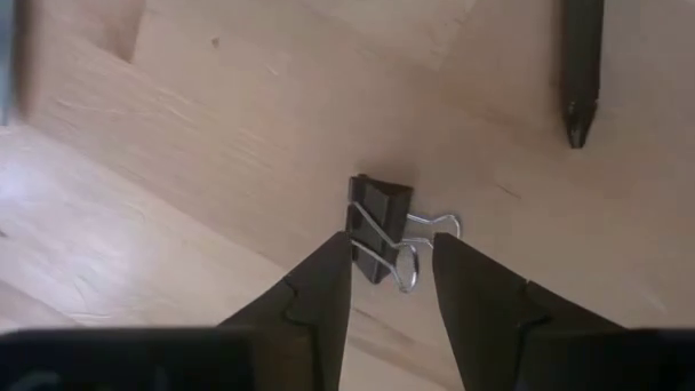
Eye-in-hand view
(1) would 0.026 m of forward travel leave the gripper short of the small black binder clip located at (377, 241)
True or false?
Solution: false
